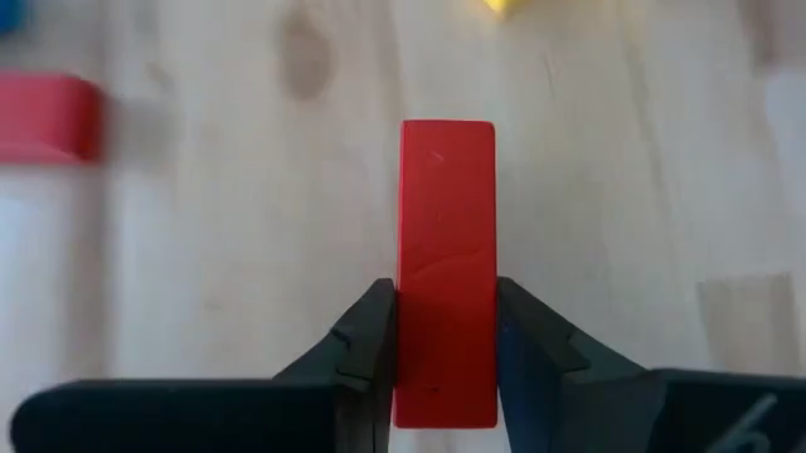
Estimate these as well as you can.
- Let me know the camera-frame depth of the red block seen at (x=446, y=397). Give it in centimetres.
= 8.7
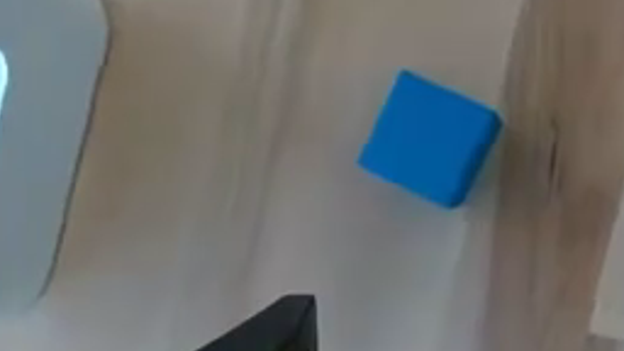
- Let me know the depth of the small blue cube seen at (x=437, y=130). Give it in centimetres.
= 22.2
